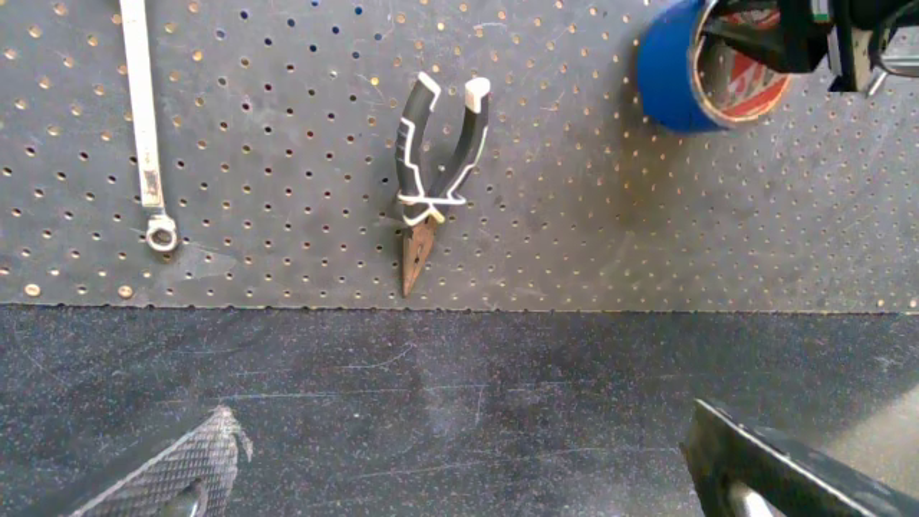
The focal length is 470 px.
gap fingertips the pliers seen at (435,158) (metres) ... 0.257
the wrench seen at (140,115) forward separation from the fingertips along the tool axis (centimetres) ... 20.0
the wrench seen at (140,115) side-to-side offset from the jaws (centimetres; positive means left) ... 19.6
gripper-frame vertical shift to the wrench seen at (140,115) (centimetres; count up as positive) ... 2.9
